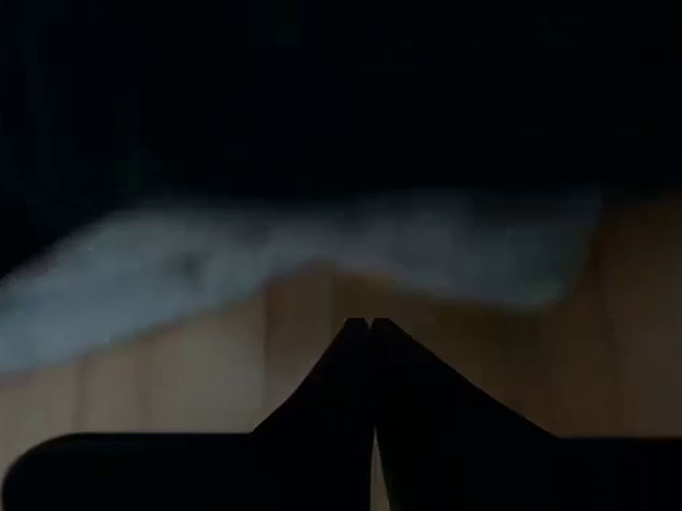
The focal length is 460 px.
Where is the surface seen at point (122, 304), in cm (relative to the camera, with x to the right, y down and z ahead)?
(-6.6, 1.5, 13.7)

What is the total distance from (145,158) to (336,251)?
74 millimetres

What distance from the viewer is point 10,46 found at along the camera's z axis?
0.555ft

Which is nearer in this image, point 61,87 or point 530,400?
point 530,400

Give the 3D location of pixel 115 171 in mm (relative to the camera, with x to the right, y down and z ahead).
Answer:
(-77, -29, 155)

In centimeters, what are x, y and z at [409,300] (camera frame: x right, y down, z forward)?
(2.0, 1.3, 13.6)

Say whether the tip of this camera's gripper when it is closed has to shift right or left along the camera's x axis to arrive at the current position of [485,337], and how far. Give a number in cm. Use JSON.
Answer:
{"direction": "right", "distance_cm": 3.4}

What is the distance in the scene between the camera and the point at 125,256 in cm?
14.4

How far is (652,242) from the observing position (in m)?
0.137

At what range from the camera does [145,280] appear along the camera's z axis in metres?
0.140

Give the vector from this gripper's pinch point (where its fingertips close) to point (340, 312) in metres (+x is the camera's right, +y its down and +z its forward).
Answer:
(-0.007, -0.002, 0.027)

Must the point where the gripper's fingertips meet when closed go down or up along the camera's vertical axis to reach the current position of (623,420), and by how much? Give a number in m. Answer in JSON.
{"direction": "down", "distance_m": 0.024}

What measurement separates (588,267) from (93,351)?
0.483ft

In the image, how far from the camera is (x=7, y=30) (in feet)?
0.559

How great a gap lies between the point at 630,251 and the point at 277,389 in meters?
0.109

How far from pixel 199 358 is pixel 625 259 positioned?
0.414ft

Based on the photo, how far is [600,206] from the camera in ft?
0.465

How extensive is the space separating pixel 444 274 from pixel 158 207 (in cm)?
9.3

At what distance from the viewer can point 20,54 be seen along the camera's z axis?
6.63 inches

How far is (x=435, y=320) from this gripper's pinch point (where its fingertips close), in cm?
3.2

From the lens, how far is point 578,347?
128 millimetres

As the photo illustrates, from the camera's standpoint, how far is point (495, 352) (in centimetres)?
13.0

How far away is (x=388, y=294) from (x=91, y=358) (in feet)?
0.295
